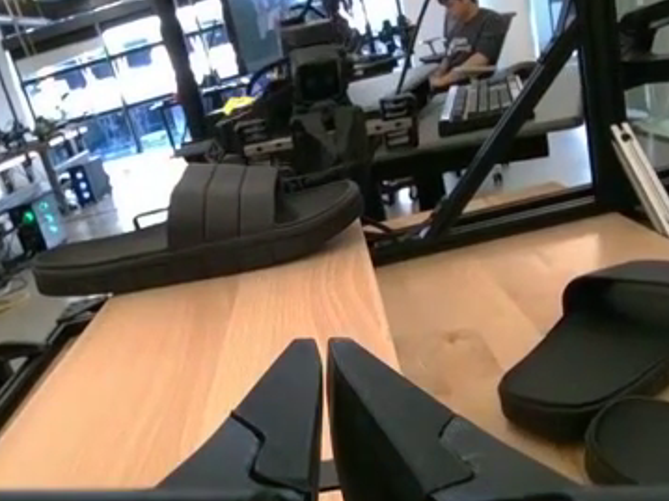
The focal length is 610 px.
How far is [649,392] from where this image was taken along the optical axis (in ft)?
1.398

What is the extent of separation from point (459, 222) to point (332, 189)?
0.382 m

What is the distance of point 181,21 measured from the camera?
124.0cm

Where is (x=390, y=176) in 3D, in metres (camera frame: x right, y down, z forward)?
(0.096, -0.133, 1.101)

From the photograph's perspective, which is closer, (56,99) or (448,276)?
(448,276)

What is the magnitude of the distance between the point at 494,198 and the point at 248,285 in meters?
0.580

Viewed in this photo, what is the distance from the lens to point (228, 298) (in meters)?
0.392

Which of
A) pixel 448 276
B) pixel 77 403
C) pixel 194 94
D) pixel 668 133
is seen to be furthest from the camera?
pixel 668 133

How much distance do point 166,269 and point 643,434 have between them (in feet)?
1.046

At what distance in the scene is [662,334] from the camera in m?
0.465

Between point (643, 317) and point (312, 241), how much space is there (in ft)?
0.872

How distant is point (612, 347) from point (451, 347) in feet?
0.458

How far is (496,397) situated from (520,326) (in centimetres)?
11.2

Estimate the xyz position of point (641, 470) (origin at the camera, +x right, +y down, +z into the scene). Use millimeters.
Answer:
(164, 118, 344)

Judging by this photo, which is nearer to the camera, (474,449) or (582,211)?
(474,449)

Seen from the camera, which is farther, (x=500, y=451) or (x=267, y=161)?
(x=267, y=161)

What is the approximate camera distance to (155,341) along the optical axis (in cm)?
35.9

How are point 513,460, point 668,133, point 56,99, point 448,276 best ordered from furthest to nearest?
point 56,99, point 668,133, point 448,276, point 513,460

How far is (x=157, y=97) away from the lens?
489.3 cm

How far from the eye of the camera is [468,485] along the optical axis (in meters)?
0.059

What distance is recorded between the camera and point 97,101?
15.804ft

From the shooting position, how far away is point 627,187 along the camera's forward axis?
2.492 feet

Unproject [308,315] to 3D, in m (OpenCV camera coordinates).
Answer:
(-0.016, 0.037, 0.341)
